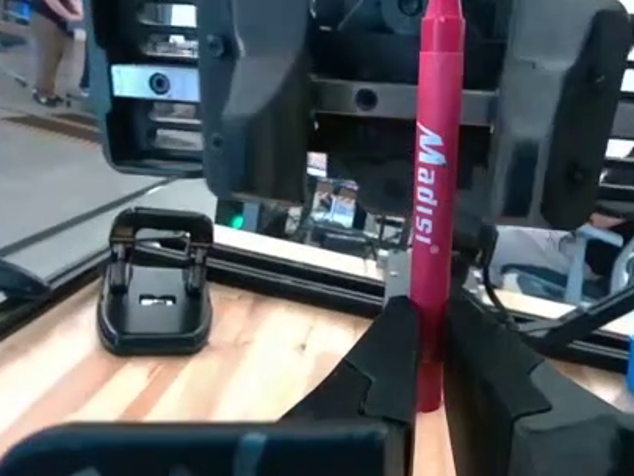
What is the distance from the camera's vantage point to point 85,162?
13.044ft

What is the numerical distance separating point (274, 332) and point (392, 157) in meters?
0.368

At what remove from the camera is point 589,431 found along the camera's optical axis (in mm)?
39

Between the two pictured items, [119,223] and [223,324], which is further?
[223,324]

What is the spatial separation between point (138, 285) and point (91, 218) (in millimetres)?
2673

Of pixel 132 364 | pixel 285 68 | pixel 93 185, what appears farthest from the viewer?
pixel 93 185

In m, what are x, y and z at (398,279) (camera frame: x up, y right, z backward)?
(-0.052, 0.103, -0.627)

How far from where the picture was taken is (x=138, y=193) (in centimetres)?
352.9

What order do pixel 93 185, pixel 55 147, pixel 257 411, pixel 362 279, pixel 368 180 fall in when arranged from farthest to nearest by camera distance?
pixel 55 147, pixel 93 185, pixel 362 279, pixel 257 411, pixel 368 180

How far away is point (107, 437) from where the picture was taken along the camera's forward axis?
36mm

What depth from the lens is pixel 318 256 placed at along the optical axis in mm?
713

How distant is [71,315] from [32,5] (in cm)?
540.5

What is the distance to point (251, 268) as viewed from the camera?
61.3 cm

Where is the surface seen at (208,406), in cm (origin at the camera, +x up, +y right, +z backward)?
(-12.8, -8.1, -40.0)

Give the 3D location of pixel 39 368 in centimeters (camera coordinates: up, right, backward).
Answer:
(-9.9, -20.7, -41.3)

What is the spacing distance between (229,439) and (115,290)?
514mm

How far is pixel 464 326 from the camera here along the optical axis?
0.086m

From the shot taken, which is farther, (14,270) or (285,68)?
(14,270)

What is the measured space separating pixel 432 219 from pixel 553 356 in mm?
542

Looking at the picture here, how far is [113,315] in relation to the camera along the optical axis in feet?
1.563

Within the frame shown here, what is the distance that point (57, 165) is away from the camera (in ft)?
12.512

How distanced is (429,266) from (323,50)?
0.093 m

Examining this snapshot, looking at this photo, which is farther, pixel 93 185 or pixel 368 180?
pixel 93 185
